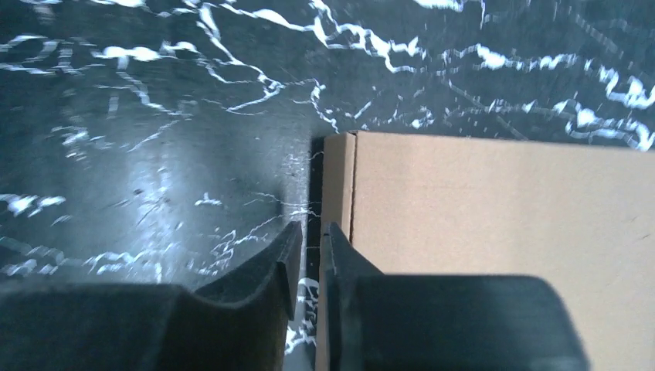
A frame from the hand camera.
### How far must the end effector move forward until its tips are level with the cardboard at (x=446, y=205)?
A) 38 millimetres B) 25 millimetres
A

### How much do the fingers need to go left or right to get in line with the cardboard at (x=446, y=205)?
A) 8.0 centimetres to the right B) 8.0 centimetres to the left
A

